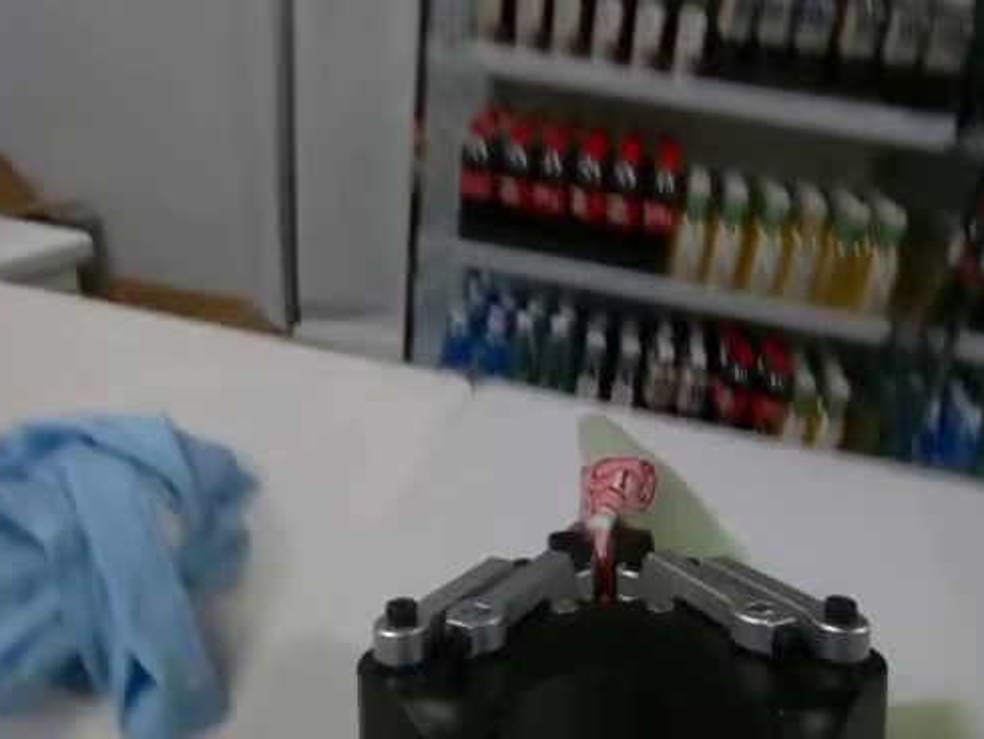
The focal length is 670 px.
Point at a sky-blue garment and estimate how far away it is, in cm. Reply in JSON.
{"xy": [83, 525], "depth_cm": 31.2}
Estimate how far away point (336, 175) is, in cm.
198.6
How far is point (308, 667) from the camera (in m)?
0.343
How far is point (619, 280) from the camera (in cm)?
129.4
